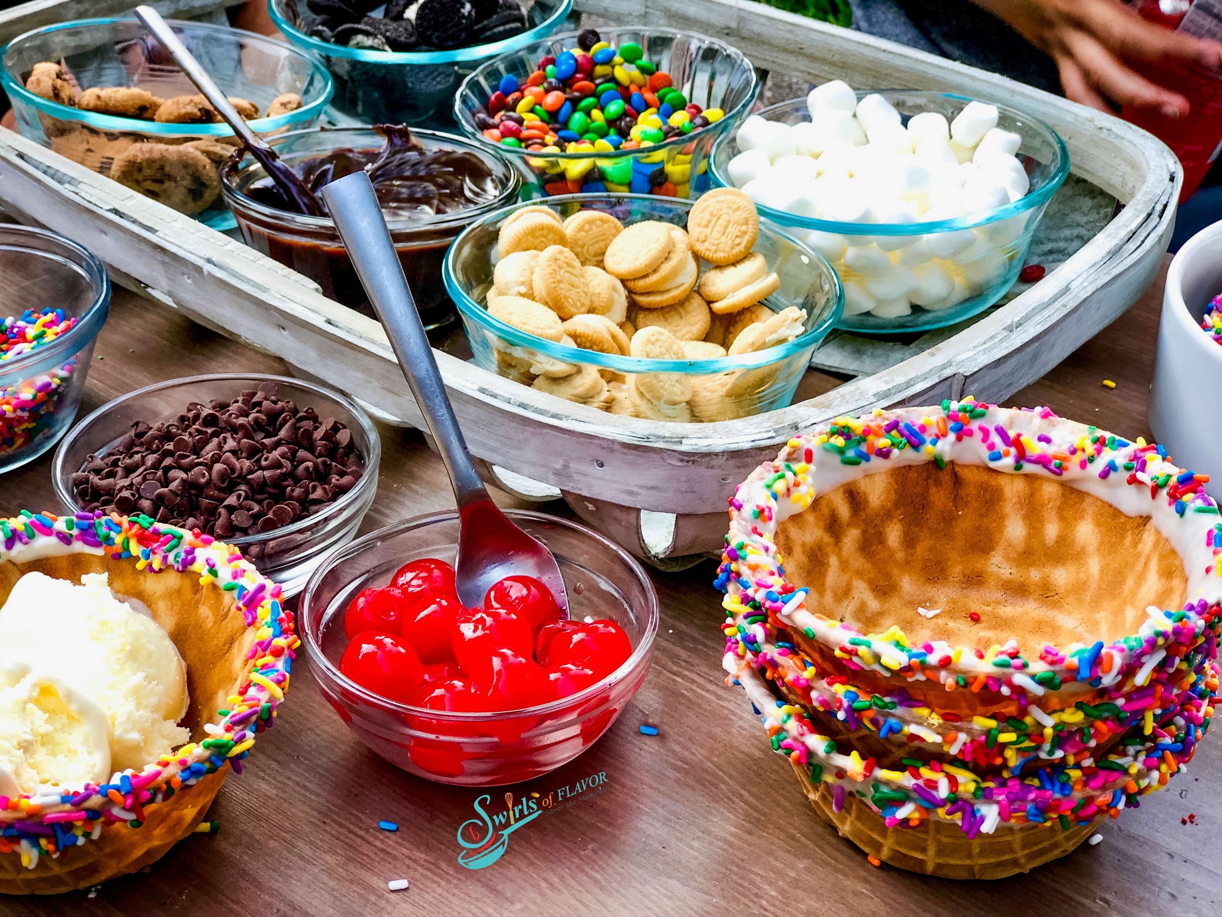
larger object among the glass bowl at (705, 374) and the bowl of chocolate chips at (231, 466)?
The glass bowl.
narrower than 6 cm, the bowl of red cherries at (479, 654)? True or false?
False.
